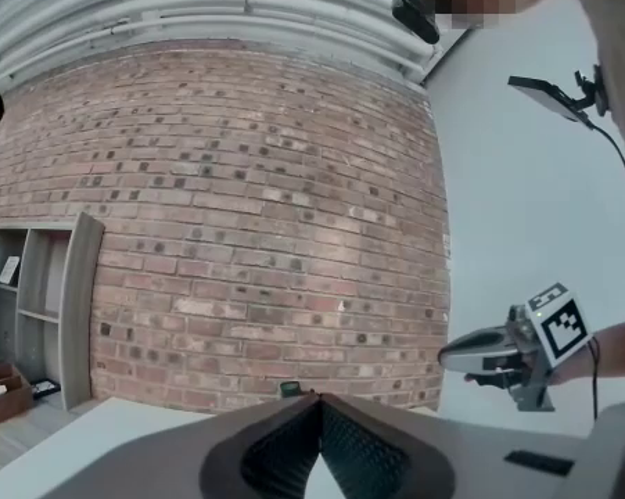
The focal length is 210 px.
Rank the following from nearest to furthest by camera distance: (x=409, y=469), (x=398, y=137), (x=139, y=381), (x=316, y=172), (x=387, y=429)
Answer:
(x=409, y=469) → (x=387, y=429) → (x=139, y=381) → (x=316, y=172) → (x=398, y=137)

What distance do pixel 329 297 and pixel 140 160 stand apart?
0.879 m

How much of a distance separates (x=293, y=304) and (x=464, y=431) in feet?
2.084

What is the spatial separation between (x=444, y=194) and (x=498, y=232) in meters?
0.363

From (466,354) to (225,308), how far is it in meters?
0.622

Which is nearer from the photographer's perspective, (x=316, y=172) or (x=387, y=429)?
(x=387, y=429)

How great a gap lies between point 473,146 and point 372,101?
550 millimetres

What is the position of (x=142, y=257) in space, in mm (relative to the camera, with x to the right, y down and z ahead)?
(-559, 3, 586)

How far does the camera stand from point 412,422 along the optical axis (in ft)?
0.203

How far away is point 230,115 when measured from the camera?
794 mm

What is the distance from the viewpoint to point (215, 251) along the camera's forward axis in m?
0.646

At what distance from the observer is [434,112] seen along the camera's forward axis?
113.8 cm

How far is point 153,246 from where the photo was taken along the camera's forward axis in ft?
1.980

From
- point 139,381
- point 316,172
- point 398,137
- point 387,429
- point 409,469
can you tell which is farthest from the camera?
point 398,137

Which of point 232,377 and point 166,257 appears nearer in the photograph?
point 232,377

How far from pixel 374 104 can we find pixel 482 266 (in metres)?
0.948

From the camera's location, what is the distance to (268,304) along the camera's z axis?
2.106 ft

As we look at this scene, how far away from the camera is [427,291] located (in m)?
0.800

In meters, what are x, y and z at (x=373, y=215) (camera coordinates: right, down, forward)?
(0.239, -0.138, 0.819)

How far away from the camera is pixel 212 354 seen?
56.1 cm

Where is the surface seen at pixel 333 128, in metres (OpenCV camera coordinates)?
(0.088, -0.539, 0.891)

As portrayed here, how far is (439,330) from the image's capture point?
77.3 centimetres

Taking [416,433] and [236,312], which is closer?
[416,433]
